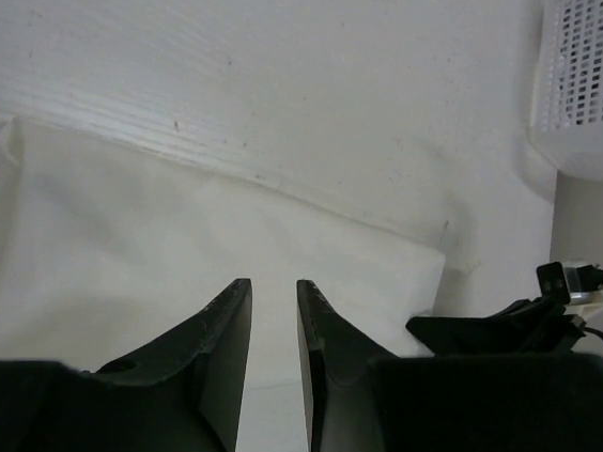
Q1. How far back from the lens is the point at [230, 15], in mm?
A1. About 231 mm.

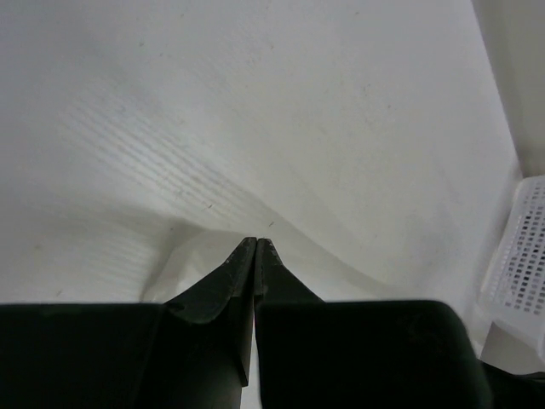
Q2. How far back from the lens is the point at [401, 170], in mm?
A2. About 358 mm.

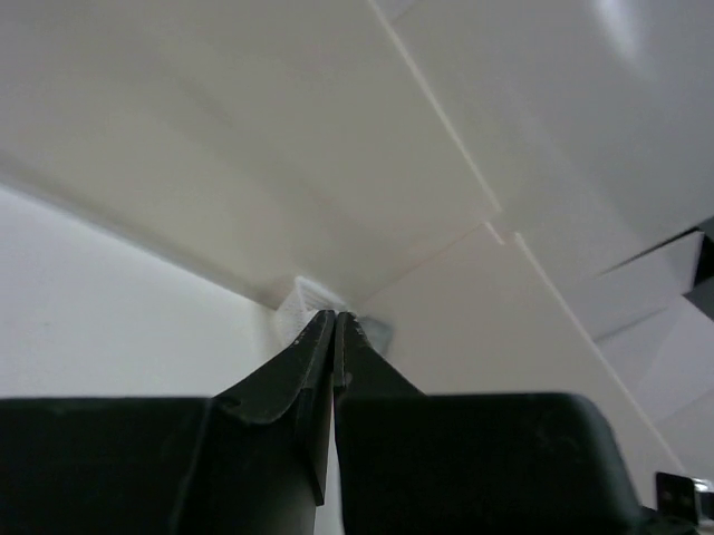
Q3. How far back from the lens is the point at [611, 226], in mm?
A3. About 1188 mm.

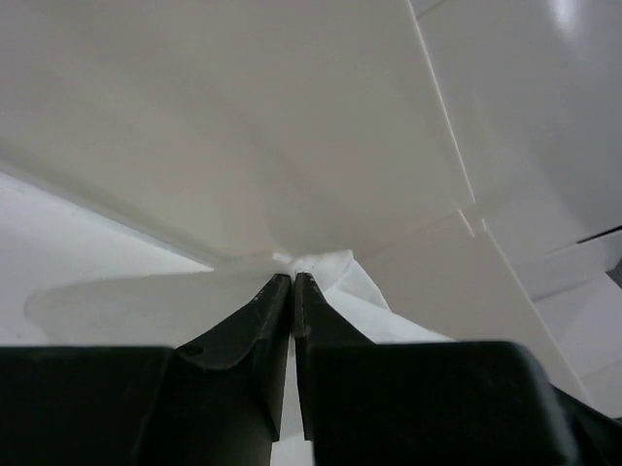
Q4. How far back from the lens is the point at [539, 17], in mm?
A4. About 519 mm.

